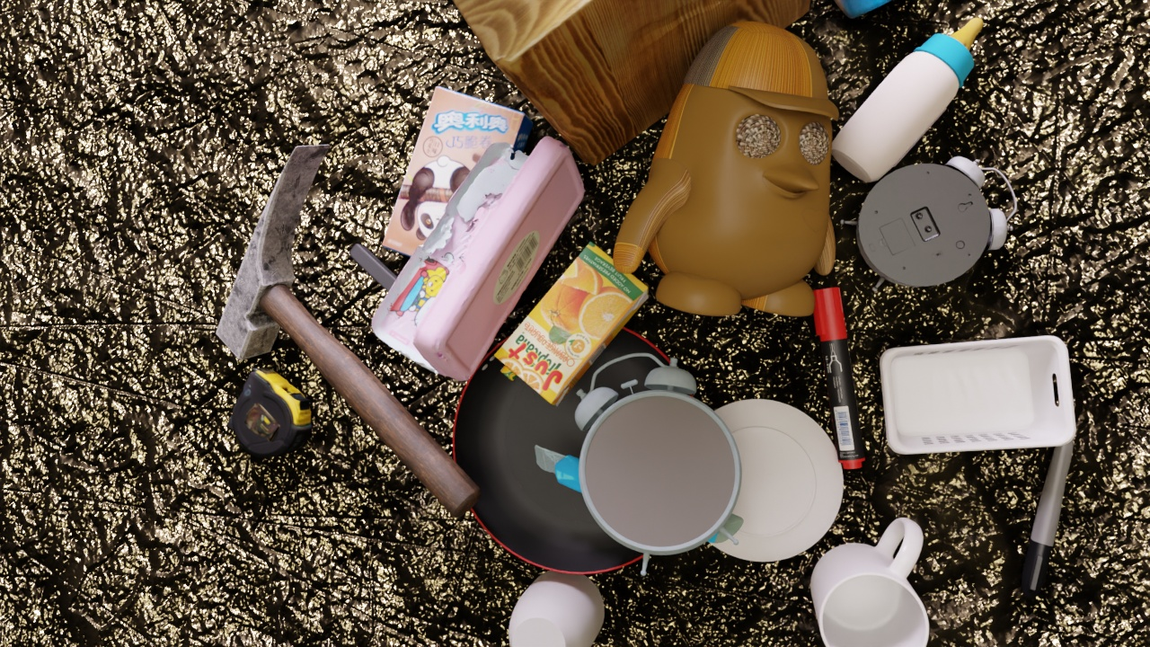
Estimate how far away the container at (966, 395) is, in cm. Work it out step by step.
Endpoints: (884, 405), (1072, 390)
Real size ≈ 14.5 cm
Size in pixels = √((1072 − 884)² + (405 − 390)²) = 189 px
Focal length ≈ 820 px
Depth = focal length × real size ÷ size in pixels = 820 × 14.5 ÷ 189 = 62.9 cm
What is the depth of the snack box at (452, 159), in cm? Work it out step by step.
Endpoints: (465, 94), (409, 255)
Real size ≈ 15.1 cm
Size in pixels = √((465 − 409)² + (255 − 94)²) = 170 px
Depth = focal length × real size ÷ size in pixels = 820 × 15.1 ÷ 170 = 72.8 cm
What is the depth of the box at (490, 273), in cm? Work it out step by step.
Endpoints: (552, 138), (412, 361)
Real size ≈ 21.0 cm
Size in pixels = √((552 − 412)² + (361 − 138)²) = 263 px
Depth = focal length × real size ÷ size in pixels = 820 × 21.0 ÷ 263 = 65.5 cm
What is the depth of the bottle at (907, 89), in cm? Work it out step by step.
Endpoints: (981, 18), (848, 170)
Real size ≈ 15.8 cm
Size in pixels = √((981 − 848)² + (170 − 18)²) = 202 px
Depth = focal length × real size ÷ size in pixels = 820 × 15.8 ÷ 202 = 64.1 cm
